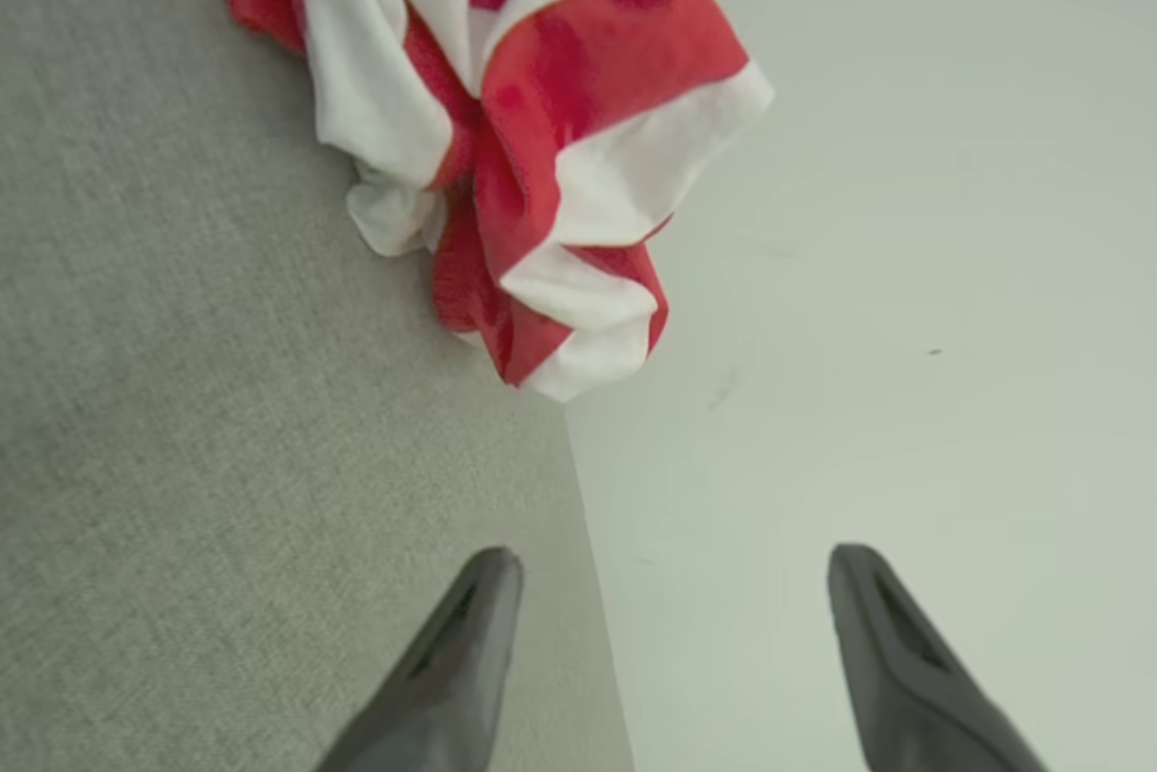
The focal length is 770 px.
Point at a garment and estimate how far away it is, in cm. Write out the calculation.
Location: (540, 85)
Edges: (357, 166), (724, 18)
Apparent span = √((724 - 357)² + (166 - 18)²) = 396 px
Actual span ≈ 8.6 cm
Depth = focal length × actual span / apparent span = 770 × 8.6 / 396 = 16.7 cm
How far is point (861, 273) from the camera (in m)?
0.526
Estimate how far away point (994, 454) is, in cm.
58.0
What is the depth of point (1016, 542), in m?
0.615
